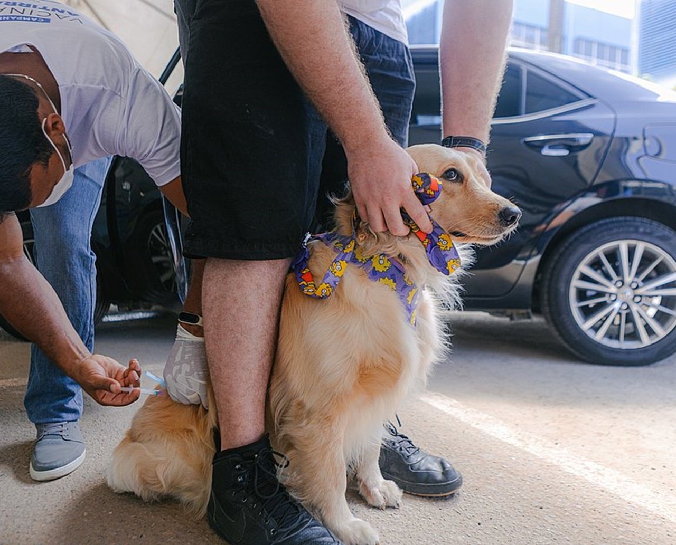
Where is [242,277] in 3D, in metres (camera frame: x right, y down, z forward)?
(-0.22, 0.01, 1.33)

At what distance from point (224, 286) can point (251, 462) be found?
0.43 metres

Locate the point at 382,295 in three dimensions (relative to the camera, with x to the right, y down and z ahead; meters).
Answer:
(0.11, 0.06, 1.41)

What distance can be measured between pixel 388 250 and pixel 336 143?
382 mm

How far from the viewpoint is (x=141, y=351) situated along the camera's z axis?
3289 millimetres

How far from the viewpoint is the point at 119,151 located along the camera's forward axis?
1.62 meters

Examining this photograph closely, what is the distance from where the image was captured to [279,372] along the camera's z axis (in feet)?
4.69

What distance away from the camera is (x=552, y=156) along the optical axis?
2.96 metres

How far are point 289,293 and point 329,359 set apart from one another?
0.67 feet

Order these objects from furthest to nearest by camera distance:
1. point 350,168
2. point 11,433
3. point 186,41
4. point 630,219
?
point 630,219 → point 11,433 → point 186,41 → point 350,168

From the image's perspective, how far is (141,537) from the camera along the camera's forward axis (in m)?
1.41

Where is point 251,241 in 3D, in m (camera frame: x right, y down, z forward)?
(-0.19, -0.07, 1.29)

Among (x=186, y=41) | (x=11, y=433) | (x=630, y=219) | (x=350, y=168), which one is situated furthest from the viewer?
(x=630, y=219)

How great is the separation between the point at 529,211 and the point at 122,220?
7.28 feet

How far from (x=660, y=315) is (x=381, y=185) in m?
2.45

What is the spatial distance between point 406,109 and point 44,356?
1436 mm

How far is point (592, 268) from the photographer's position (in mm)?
3043

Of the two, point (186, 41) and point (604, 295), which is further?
point (604, 295)

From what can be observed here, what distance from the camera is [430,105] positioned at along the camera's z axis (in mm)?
3158

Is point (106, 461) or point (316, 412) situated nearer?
point (316, 412)

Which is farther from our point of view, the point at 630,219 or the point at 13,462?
the point at 630,219

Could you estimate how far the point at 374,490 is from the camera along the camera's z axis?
5.27 ft

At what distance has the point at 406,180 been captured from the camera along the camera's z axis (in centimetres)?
124
